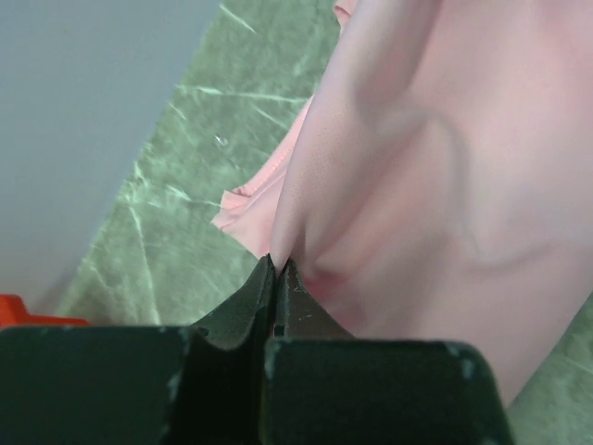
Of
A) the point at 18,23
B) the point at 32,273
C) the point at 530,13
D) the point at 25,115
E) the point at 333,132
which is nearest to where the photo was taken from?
the point at 333,132

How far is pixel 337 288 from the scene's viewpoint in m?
0.172

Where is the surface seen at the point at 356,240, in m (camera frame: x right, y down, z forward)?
(0.029, 0.007, 0.172)

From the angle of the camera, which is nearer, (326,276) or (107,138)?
(326,276)

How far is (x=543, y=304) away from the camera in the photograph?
0.562 ft

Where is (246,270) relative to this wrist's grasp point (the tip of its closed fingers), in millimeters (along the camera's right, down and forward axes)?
(-31, 16, 123)

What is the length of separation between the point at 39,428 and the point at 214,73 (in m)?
0.351

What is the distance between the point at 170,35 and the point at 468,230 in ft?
1.028

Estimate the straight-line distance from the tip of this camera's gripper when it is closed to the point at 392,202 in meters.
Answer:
0.067

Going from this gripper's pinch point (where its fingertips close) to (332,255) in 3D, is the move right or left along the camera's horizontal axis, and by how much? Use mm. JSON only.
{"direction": "right", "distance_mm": 23}

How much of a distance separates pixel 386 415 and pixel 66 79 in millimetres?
345

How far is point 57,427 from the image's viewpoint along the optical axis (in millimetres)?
29

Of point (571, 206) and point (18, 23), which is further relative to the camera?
point (18, 23)

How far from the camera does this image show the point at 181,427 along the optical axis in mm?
35

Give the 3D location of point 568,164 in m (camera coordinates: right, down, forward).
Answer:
(0.129, -0.028, 0.169)

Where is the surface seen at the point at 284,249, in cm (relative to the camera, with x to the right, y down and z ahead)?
(-0.4, 1.0, 14.3)

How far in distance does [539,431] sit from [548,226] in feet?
0.335

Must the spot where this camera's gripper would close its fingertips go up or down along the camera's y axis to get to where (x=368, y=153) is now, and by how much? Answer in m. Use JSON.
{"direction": "up", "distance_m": 0.050}

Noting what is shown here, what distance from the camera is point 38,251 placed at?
0.322 metres

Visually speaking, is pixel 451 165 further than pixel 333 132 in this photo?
Yes

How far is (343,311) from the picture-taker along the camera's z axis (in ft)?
0.571

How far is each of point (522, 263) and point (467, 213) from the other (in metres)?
0.034

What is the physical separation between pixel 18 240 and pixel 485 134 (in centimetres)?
35.9

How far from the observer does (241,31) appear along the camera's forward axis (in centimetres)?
33.6

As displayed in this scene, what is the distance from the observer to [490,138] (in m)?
0.180

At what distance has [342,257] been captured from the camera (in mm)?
171

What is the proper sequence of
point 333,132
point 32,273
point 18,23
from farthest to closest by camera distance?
point 32,273, point 18,23, point 333,132
